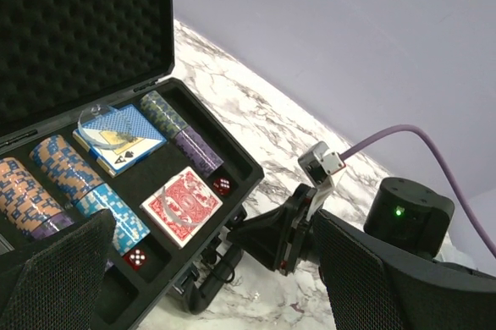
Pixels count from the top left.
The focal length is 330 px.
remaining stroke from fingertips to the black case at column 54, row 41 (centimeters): 25.2
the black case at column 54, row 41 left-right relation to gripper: left
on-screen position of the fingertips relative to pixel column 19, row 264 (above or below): above
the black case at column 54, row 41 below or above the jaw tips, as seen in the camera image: above
